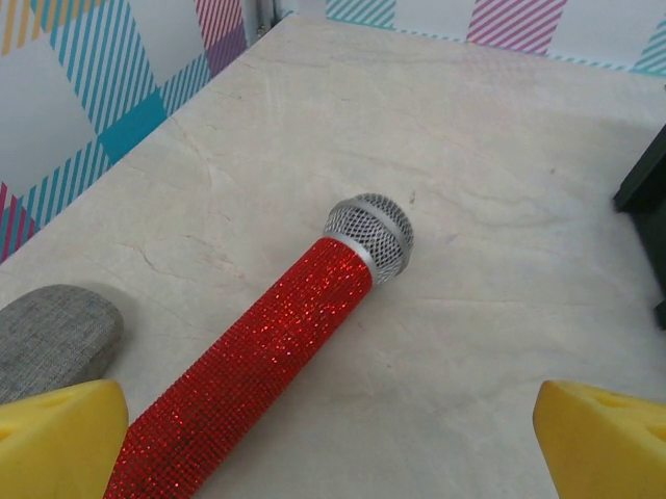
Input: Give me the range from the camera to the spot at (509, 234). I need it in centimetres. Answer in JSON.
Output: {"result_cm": 26.8}
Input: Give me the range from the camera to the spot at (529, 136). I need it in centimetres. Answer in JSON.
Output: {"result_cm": 33.5}
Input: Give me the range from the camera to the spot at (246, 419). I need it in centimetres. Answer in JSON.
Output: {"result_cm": 17.1}
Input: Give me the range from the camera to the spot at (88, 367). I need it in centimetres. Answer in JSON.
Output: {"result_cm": 19.3}
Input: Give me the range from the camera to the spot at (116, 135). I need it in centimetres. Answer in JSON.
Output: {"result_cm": 37.8}
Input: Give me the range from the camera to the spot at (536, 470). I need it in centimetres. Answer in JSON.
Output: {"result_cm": 18.1}
